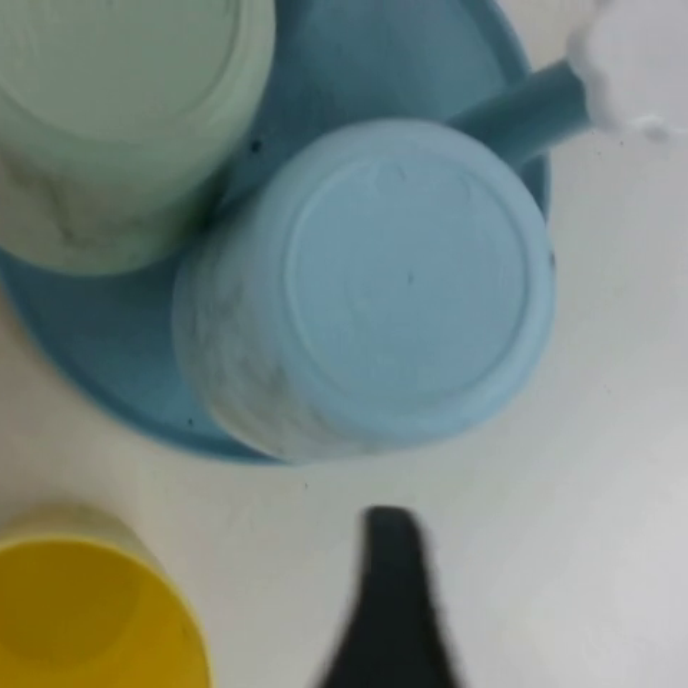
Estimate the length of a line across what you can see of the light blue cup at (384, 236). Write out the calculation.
Real size ≈ 6.0 cm
Endpoints: (351, 126), (445, 436)
Size in the image = √((445 − 351)² + (436 − 126)²) = 324 px
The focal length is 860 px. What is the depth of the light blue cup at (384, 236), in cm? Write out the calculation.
Distance from the camera = focal length × real size ÷ size in the image = 860 × 6.0 ÷ 324 = 15.9 cm
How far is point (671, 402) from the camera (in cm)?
33.0
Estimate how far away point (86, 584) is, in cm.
28.5
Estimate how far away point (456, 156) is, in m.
0.160
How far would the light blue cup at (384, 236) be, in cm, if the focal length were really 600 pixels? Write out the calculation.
Distance from the camera = focal length × real size ÷ size in the image = 600 × 6.0 ÷ 324 = 11.1 cm
